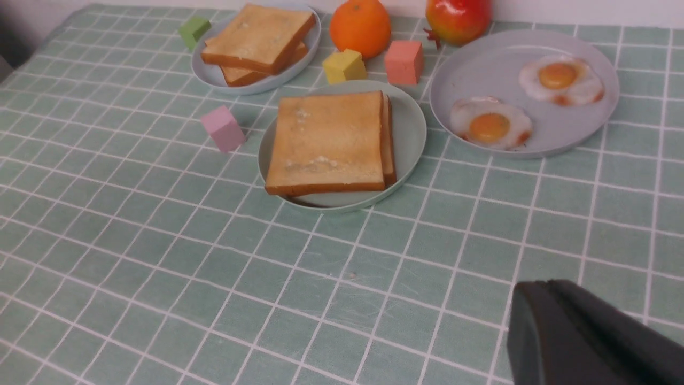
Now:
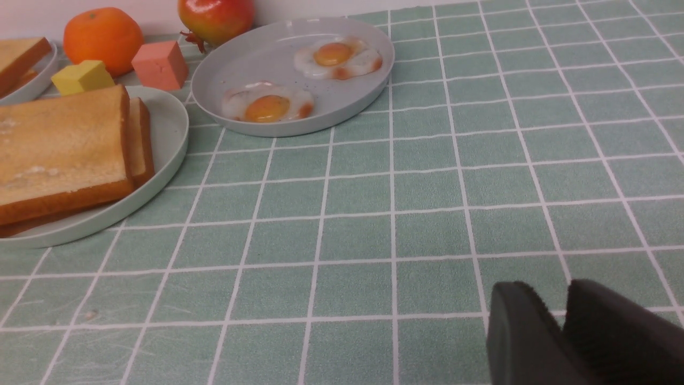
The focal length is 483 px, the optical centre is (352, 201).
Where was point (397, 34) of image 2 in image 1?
[625, 59]
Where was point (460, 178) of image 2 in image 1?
[651, 240]
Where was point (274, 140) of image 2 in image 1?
[491, 158]
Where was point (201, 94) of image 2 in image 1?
[435, 99]
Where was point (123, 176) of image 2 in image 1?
[381, 179]
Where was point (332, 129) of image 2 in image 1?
[543, 159]
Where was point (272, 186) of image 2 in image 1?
[485, 203]
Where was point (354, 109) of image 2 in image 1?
[568, 146]
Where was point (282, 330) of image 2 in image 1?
[482, 329]
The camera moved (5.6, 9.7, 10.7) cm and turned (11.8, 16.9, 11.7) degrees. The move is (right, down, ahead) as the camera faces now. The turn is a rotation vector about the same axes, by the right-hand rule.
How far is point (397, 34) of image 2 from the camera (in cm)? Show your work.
In image 1: (625, 59)
Lens distortion: small
With the camera's turn undone = (625, 59) rotated by (-11.8, -16.9, -11.7) degrees = (434, 140)
Parallax in y = 140 - 34 = 106 px
Pixels from centre = 140 - 201 = -61 px
Depth = (focal length × move down - pixels from centre × move ahead) / parallax = (483 × 9.7 - (-61) × 10.7) / 106 = (4685.1 - (-652.7)) / 106 = 5337.8 / 106 = 50.4 cm
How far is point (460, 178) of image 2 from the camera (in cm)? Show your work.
In image 1: (651, 240)
Lens distortion: small
With the camera's turn undone = (651, 240) rotated by (-11.8, -16.9, -11.7) degrees = (496, 289)
Parallax in y = 289 - 178 = 111 px
Pixels from centre = 289 - 201 = 88 px
Depth = (focal length × move down - pixels from centre × move ahead) / parallax = (483 × 9.7 - 88 × 10.7) / 111 = (4685.1 - 941.6) / 111 = 3743.5 / 111 = 33.7 cm
